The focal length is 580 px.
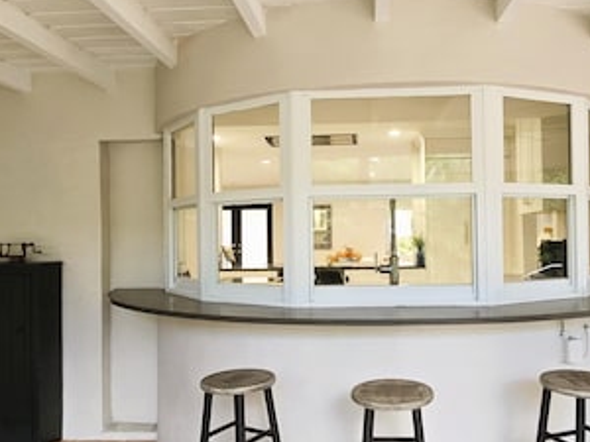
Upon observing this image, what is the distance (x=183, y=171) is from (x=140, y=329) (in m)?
1.13

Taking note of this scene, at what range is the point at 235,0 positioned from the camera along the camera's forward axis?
259 cm

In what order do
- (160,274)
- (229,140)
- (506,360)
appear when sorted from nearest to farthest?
(506,360) → (229,140) → (160,274)

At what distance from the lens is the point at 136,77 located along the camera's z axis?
3.79m

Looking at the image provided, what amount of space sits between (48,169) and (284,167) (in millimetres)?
1791

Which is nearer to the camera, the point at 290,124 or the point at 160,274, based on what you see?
the point at 290,124

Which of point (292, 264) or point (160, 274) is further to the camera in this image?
point (160, 274)

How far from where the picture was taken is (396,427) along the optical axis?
258 cm

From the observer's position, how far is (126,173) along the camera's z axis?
3.97 m

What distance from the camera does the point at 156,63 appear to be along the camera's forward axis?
3.70 m

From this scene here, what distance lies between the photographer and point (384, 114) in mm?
2975

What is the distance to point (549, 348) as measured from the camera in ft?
8.82

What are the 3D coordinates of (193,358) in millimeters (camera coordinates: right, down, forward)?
(-526, 725, 3056)

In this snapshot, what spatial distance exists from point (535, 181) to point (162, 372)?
2328 millimetres

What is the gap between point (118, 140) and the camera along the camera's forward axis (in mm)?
3859

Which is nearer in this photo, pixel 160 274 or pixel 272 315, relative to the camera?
pixel 272 315

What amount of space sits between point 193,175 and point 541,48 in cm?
201

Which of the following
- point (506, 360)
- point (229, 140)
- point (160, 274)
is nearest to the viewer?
point (506, 360)

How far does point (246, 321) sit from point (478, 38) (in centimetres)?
176

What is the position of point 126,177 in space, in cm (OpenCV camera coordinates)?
(-112, -29, 397)

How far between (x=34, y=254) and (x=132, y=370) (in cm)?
99

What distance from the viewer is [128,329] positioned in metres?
3.92

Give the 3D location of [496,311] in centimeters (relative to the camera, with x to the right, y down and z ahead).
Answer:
(93, 42, 260)
